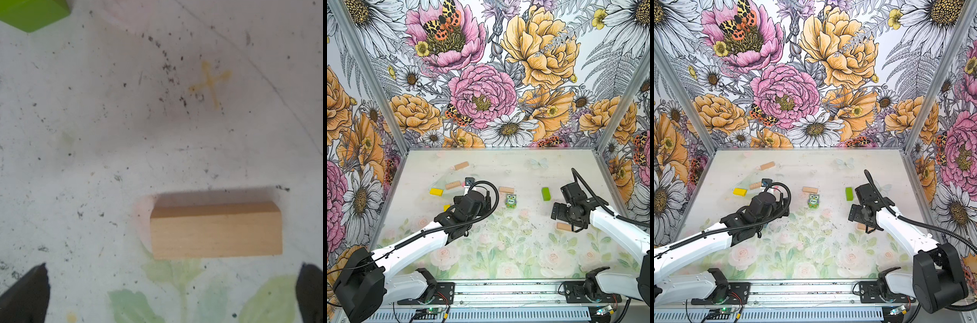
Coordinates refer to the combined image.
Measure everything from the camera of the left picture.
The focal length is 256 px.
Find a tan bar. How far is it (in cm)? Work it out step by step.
Position in the image: (215, 229)
Edge pixels: (151, 233), (281, 228)
Size in the image = sqrt((281 - 151)^2 + (233 - 228)^2) = 130 px
Real size ≈ 7.5 cm
Distance from the camera = focal length * real size / size in the image = 256 * 7.5 / 130 = 14.8 cm
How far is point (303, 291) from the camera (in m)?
0.088
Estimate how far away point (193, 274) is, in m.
0.166
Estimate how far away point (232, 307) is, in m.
0.167
